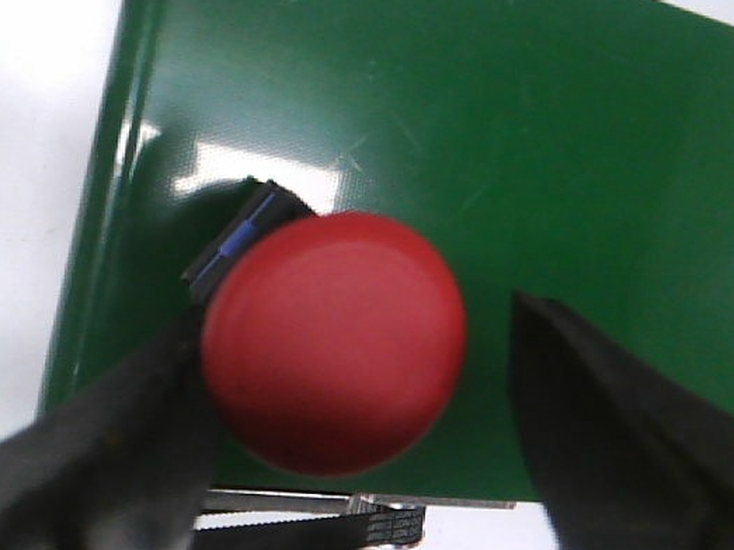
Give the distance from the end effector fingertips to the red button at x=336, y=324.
27 millimetres

